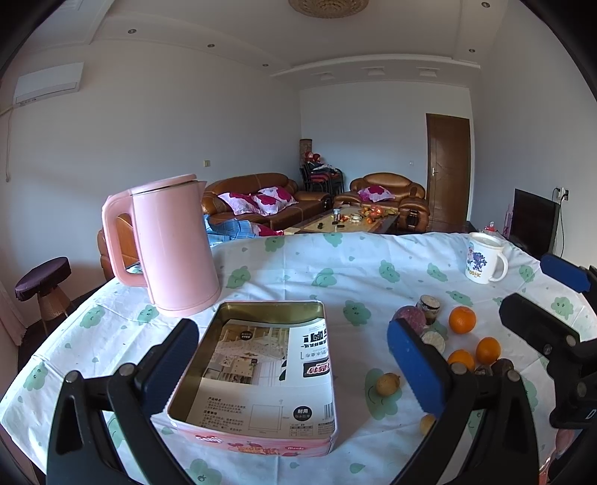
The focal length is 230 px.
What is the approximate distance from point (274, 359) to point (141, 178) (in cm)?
251.0

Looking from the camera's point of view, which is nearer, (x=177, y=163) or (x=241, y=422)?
(x=241, y=422)

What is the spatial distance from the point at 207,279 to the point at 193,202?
0.444 ft

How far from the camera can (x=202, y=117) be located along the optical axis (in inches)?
95.39

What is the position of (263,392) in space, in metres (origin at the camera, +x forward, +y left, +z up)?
(0.219, 0.032, -0.152)

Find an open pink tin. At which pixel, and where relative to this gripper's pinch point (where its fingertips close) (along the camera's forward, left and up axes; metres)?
[258,444], offset (0.005, 0.027, -0.117)

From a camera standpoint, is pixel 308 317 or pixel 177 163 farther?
pixel 177 163

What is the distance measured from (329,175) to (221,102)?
89.33 inches

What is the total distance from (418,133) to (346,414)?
4548 mm

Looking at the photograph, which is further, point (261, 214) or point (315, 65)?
point (315, 65)

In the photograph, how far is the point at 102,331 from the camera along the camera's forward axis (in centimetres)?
27.5

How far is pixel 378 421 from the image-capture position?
172 mm

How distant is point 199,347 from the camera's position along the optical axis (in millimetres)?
229

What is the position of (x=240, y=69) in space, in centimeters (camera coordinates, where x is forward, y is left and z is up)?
(265.4, 81.7, 294.7)

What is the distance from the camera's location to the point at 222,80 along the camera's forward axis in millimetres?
2477

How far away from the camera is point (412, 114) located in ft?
10.539

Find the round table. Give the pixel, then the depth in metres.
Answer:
(336, 269), 0.473 metres

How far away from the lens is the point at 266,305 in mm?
318

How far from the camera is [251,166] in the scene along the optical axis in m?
3.380

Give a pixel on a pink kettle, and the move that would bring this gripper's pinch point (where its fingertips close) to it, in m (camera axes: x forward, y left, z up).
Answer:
(172, 246), offset (0.193, 0.188, 0.048)
